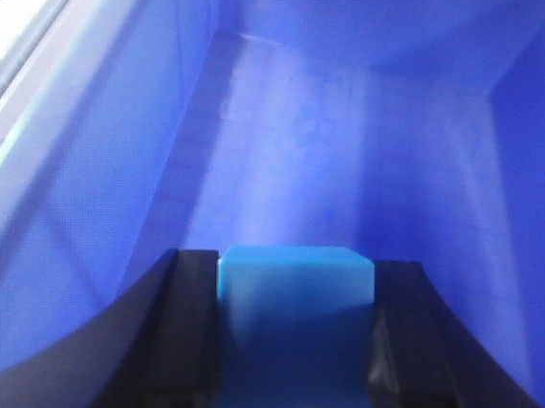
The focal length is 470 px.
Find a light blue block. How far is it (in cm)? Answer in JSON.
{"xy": [293, 314], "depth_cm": 9.8}
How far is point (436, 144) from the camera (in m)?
0.48
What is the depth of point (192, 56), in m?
0.43
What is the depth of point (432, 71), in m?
0.52
